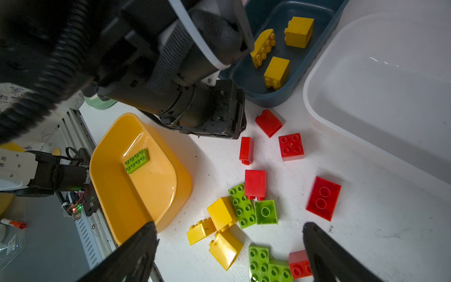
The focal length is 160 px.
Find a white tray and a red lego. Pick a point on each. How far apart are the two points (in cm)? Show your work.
White tray: pixel (378, 84), depth ≈ 24.6 cm
Red lego: pixel (323, 199), depth ≈ 22.3 cm
Offset across the image ≈ 18.8 cm
Depth offset = 24.6 − 22.3 = 2.3 cm
Total distance = √(offset across the image² + depth offset²) = √(18.8² + 2.3²) = 18.9 cm
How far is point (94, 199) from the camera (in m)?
0.41
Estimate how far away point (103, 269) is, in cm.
6.2
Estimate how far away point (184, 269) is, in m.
0.29
